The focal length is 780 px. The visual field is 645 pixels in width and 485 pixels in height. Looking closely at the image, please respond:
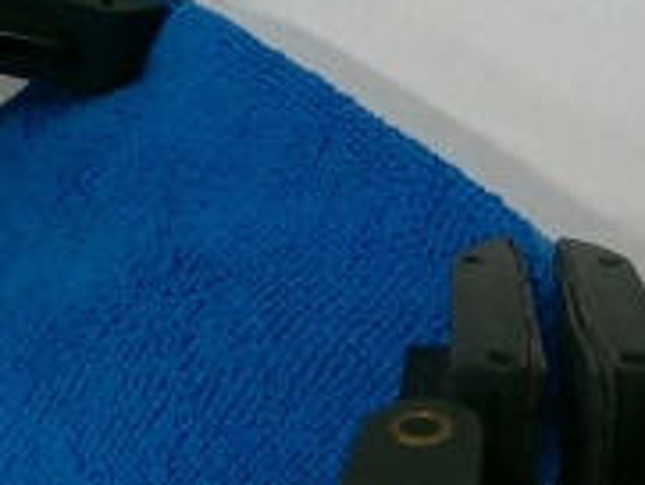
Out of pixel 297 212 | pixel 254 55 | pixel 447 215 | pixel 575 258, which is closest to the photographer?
pixel 575 258

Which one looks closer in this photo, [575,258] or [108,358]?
[575,258]

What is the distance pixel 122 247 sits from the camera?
156mm

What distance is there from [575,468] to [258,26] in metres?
0.14

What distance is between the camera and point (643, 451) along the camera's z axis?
68 mm

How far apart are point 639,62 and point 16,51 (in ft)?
0.41

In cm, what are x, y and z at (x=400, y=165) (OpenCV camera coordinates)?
(1.3, -1.2, 12.4)

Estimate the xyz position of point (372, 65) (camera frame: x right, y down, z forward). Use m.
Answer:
(0.011, -0.036, 0.160)

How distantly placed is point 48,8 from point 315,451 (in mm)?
113

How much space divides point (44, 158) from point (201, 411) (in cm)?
8.9

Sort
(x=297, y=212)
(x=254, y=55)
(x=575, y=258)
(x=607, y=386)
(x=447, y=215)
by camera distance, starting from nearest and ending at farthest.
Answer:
(x=607, y=386) → (x=575, y=258) → (x=447, y=215) → (x=297, y=212) → (x=254, y=55)

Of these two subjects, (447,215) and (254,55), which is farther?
(254,55)

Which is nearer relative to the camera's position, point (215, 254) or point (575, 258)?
point (575, 258)

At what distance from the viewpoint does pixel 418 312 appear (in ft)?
0.35

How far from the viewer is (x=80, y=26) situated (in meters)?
0.17

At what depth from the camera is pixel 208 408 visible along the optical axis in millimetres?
118

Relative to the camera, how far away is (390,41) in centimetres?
16.0

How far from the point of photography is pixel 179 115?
169 millimetres

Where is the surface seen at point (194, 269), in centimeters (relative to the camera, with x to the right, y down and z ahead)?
(-2.1, 0.5, 14.1)

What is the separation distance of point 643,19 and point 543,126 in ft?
0.09

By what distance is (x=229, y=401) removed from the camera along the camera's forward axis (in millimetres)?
116

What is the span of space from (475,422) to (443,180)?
0.187 ft

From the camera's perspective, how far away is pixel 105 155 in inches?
6.90
